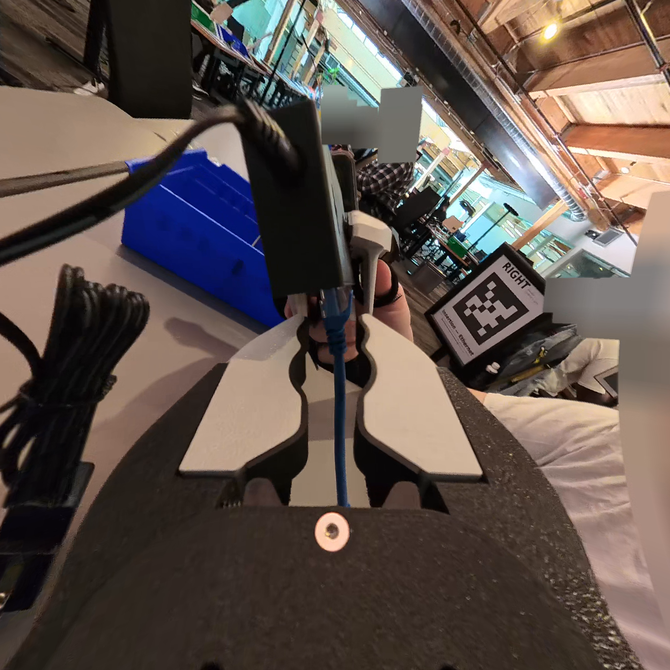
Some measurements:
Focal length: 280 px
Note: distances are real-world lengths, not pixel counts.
Q: distance between the spot at column 170, row 208 and the spot at column 529, row 576?
1.3 ft.
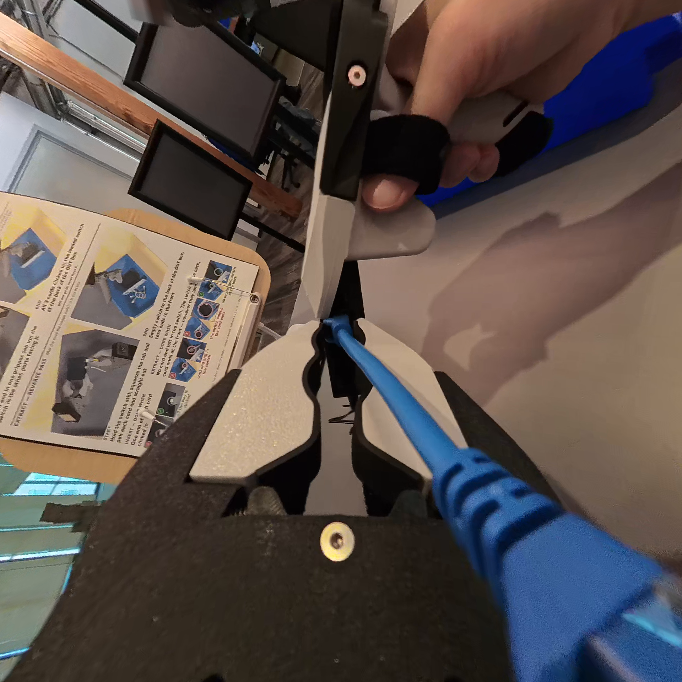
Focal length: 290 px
Q: distance between the spot at column 670, row 288 and the spot at column 452, row 71?
0.6 ft.
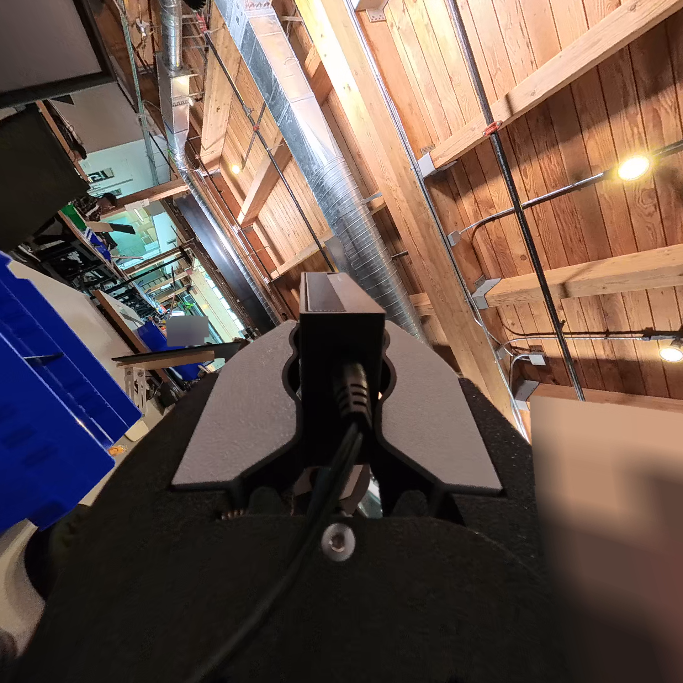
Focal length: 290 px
Q: distance between the spot at column 654, row 353 and the spot at column 594, row 215?
3.9 ft.
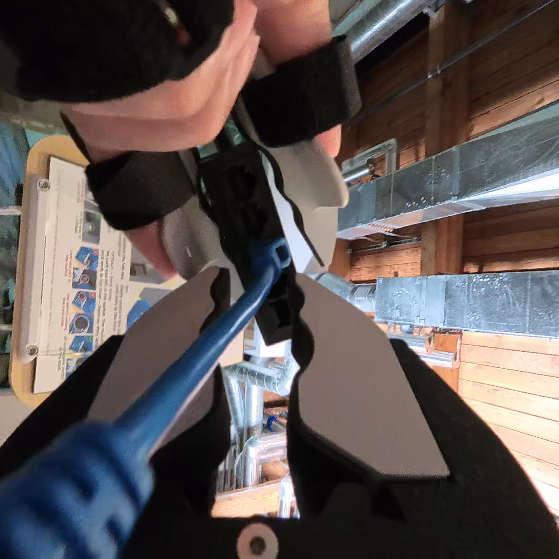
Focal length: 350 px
Q: distance between the spot at column 456, row 221 and the spot at column 38, row 98?
9.8 ft.
